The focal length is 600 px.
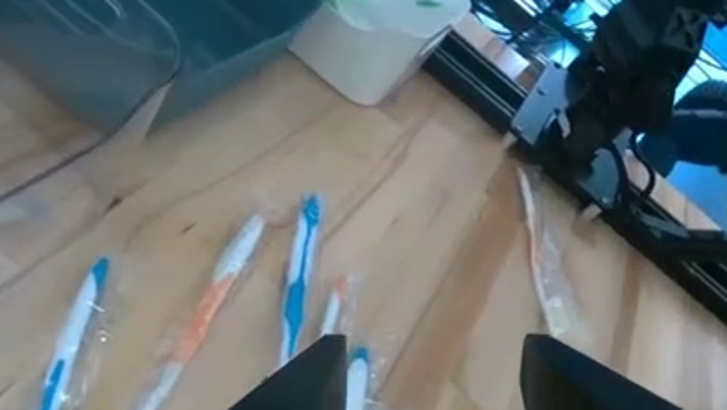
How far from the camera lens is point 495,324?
415 millimetres

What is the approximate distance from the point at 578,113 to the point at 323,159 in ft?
0.876

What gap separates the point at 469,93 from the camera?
0.589 meters

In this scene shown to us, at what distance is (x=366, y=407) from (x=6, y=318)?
0.178 meters

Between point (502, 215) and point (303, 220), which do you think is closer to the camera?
point (303, 220)

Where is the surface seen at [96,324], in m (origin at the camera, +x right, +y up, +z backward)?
(-0.124, -0.056, -0.280)

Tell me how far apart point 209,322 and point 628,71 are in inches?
15.60

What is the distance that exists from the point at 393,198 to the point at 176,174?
15.9cm

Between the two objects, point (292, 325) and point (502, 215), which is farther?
point (502, 215)

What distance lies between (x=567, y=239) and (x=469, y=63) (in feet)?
0.687

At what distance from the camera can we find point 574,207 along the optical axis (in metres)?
0.570

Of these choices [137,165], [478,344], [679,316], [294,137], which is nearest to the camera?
[137,165]

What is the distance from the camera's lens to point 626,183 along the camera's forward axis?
1.906ft

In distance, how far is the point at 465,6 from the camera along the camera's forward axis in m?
0.530

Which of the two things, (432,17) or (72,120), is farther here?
(432,17)

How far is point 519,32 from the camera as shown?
2.547 meters

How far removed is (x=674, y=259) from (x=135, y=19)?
1.702ft

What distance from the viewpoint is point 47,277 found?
0.931ft

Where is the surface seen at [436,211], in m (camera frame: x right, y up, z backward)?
(0.057, -0.005, -0.462)

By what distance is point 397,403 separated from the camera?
0.332 meters

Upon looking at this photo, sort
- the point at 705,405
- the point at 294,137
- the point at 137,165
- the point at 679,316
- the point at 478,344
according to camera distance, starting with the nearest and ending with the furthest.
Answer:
the point at 137,165, the point at 478,344, the point at 294,137, the point at 705,405, the point at 679,316

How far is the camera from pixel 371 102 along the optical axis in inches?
19.77

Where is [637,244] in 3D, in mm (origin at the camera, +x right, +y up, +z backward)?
(271, -39, -578)
